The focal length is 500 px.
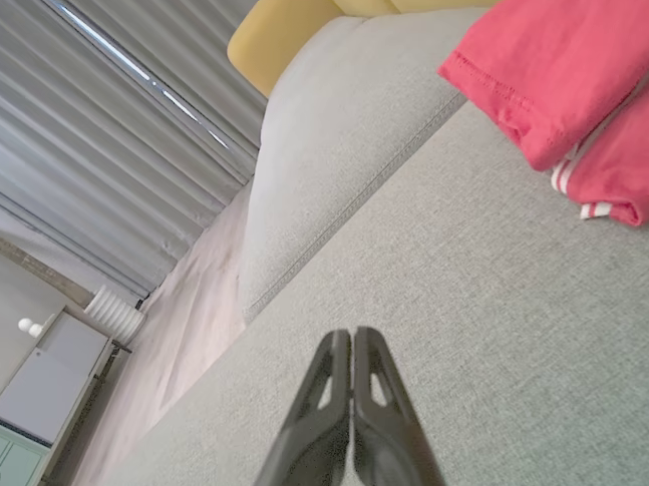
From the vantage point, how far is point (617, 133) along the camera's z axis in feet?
0.64

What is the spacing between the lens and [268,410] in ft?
0.99

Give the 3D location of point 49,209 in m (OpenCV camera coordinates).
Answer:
(-2.077, -0.243, 3.866)

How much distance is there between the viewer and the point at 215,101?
3.64 metres

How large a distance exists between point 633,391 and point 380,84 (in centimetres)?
64.8

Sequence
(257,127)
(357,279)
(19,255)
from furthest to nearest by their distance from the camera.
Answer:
(257,127)
(19,255)
(357,279)

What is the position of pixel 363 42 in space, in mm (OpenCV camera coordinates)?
(87, -436, 1139)

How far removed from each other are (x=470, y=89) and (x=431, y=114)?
1.019ft

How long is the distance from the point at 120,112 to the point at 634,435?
393.0 centimetres

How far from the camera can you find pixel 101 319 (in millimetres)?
3267

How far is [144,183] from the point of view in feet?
12.59

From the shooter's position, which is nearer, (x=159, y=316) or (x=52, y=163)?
(x=159, y=316)

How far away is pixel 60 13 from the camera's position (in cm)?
338.8

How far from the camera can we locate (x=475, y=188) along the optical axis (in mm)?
291

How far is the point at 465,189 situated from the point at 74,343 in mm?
3039

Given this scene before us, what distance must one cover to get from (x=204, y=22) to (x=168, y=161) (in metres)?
0.98

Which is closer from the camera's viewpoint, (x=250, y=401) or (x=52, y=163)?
(x=250, y=401)

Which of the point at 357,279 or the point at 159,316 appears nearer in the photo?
the point at 357,279

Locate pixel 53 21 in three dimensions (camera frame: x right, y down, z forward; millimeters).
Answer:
(-1740, -1417, 3404)

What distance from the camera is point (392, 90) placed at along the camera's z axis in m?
0.68

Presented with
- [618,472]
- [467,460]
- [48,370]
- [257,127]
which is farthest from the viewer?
[257,127]

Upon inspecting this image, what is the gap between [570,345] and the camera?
172 millimetres

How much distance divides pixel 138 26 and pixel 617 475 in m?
3.84
